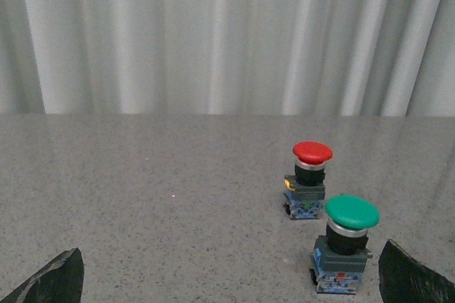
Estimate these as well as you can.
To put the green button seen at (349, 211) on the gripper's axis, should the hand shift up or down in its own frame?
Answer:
down
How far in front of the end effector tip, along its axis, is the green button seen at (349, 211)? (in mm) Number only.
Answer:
129
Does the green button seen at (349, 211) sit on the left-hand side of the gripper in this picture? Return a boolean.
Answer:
False
